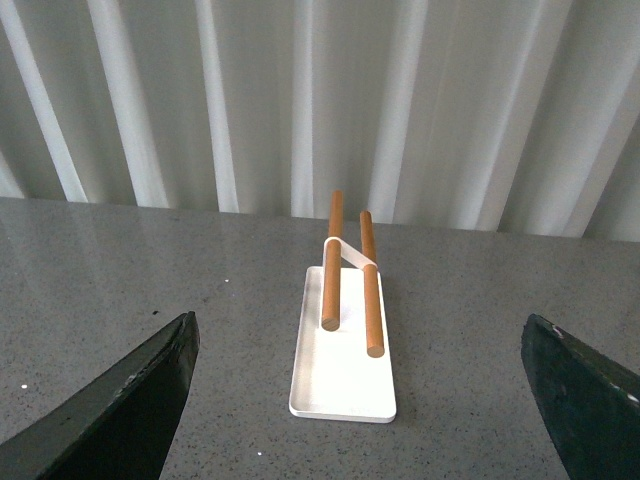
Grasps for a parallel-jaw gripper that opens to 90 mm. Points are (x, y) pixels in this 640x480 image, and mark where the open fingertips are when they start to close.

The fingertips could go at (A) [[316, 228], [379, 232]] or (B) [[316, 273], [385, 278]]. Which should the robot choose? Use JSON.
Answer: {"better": "B", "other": "off_balance"}

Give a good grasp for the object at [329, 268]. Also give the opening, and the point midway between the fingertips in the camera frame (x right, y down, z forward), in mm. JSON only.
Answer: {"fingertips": [[314, 268], [388, 280]], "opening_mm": 76, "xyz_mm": [32, 29, 409]}

